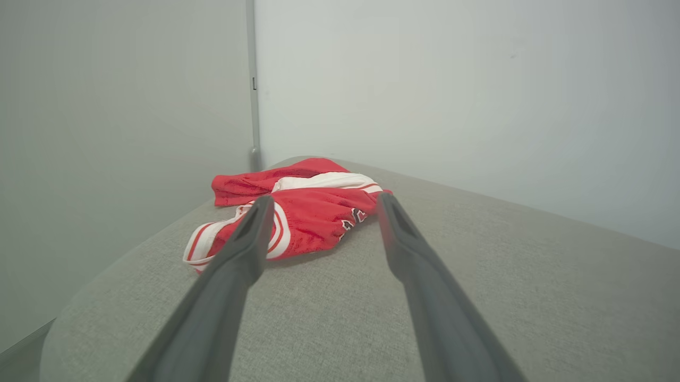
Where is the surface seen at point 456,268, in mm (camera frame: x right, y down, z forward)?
(135, 99, 294)

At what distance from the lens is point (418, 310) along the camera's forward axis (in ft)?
0.217

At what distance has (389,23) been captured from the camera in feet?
2.010

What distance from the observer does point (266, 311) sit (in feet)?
0.779

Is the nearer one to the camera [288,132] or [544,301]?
[544,301]

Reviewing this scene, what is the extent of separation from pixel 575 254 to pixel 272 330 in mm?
394

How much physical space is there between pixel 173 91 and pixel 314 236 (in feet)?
1.752

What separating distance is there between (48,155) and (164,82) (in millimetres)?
257

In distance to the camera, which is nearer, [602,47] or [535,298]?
[535,298]

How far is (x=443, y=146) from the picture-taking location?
0.667 meters

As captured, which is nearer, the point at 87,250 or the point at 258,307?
the point at 258,307

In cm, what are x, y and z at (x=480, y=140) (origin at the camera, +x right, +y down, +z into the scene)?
(34.6, -10.1, 62.7)

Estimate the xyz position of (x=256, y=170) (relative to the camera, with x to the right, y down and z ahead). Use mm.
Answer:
(-290, -43, 927)

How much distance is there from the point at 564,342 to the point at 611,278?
0.152 meters

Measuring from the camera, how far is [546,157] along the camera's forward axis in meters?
0.583

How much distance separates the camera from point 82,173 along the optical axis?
466 millimetres

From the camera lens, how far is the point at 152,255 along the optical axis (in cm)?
28.6

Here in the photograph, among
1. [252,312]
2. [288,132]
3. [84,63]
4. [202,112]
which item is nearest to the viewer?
[252,312]

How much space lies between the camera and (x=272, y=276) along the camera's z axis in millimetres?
268

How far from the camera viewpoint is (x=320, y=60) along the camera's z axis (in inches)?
28.01

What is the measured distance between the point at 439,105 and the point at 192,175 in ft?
2.178

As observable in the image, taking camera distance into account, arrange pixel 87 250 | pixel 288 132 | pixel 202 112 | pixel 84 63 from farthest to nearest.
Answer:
pixel 288 132 → pixel 202 112 → pixel 87 250 → pixel 84 63

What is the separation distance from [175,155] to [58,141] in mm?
227
